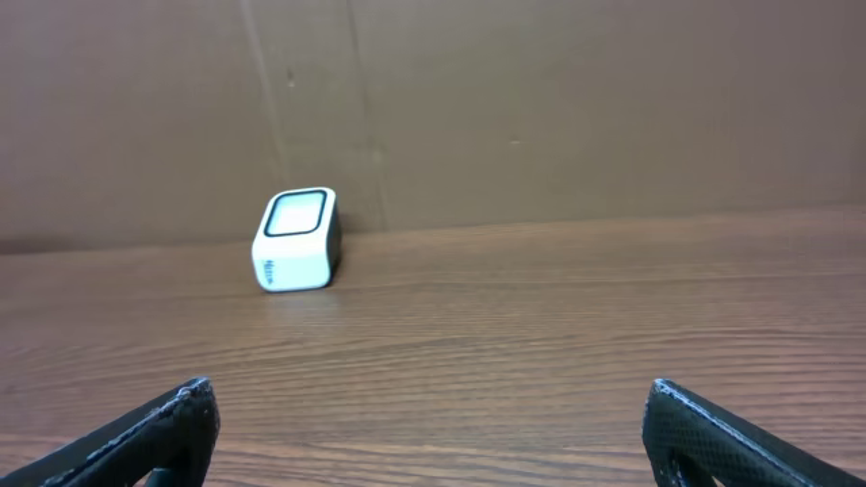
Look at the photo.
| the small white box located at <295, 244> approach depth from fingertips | 389 millimeters |
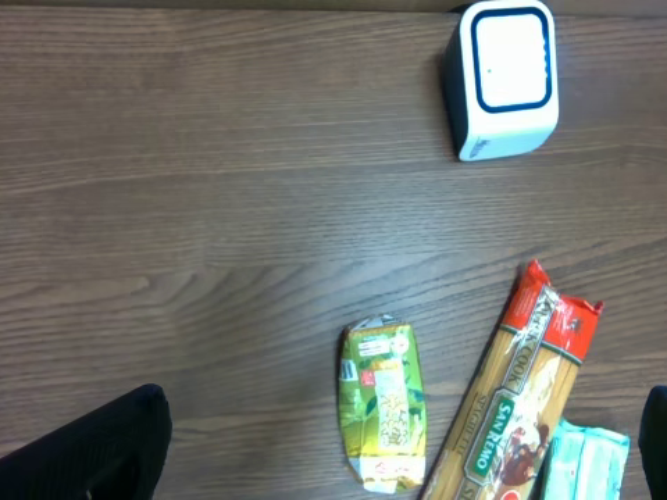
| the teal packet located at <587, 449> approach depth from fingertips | 212 millimeters |
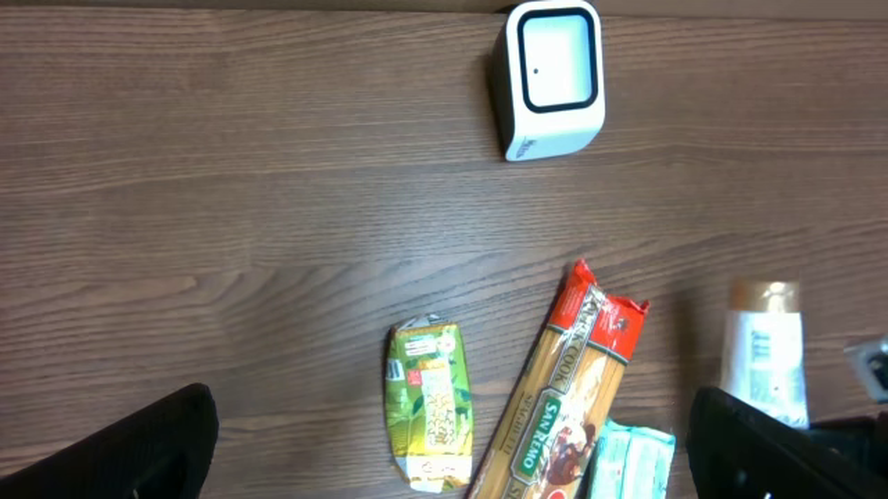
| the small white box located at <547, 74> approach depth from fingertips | 350 millimeters |
